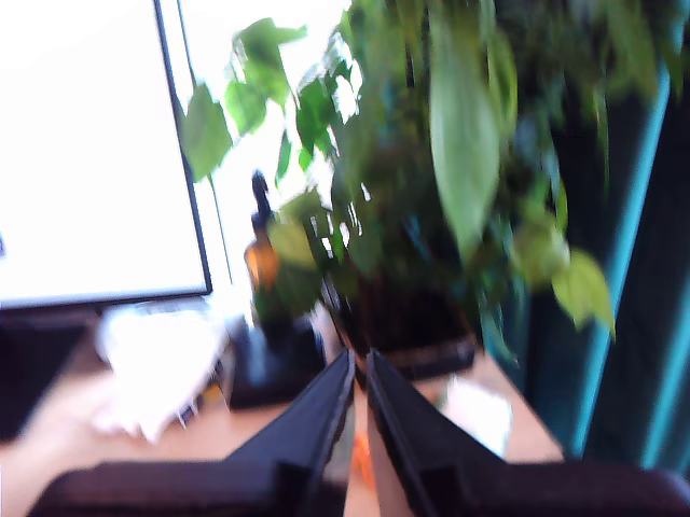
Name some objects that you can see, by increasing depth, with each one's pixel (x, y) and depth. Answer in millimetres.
- computer monitor: [97, 200]; 388 mm
- white paper piece: [486, 416]; 421 mm
- white paper piece: [160, 362]; 470 mm
- black plant pot: [418, 331]; 503 mm
- orange object: [262, 262]; 513 mm

